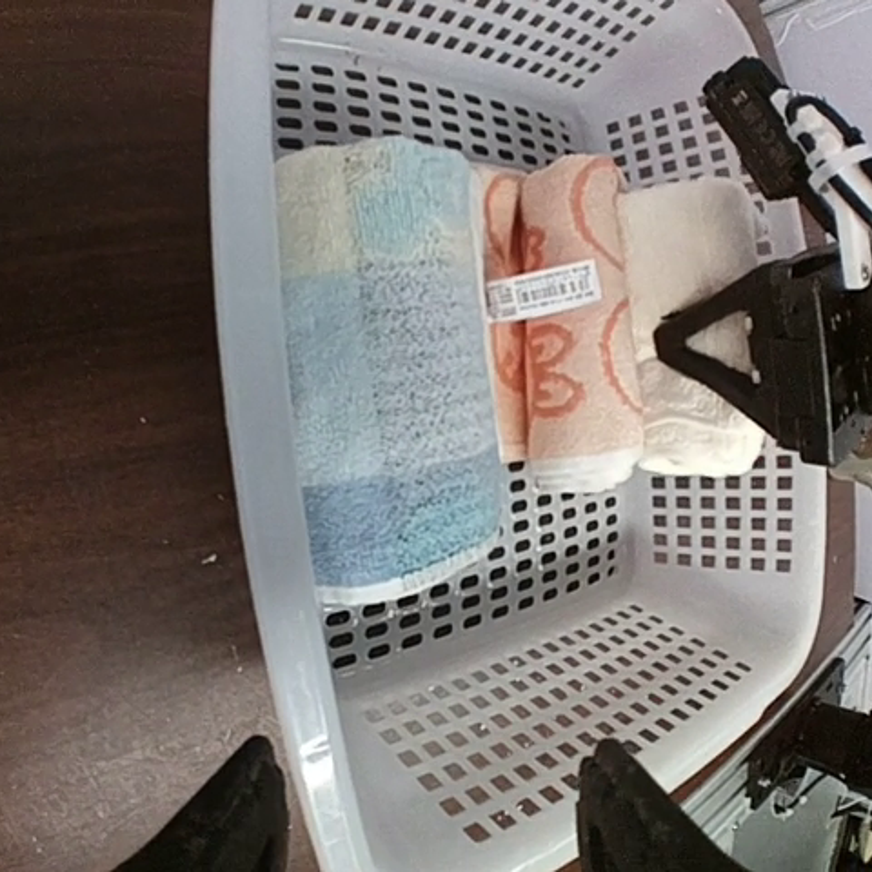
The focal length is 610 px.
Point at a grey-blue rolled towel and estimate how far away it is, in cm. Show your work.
Pixel: (375, 364)
Edges: (371, 141), (407, 592)
Size in pixels = sqrt((407 - 371)^2 + (592 - 141)^2) = 452 px
True size ≈ 13.4 cm
Depth = focal length * true size / size in pixels = 610 * 13.4 / 452 = 18.1 cm
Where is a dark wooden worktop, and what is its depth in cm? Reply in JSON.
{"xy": [11, 364], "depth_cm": 17.5}
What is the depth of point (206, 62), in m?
0.20
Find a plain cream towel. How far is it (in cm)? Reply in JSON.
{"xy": [683, 255], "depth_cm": 23.2}
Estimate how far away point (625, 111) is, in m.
0.28
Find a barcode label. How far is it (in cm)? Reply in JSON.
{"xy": [542, 291], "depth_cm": 22.4}
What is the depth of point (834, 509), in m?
0.51
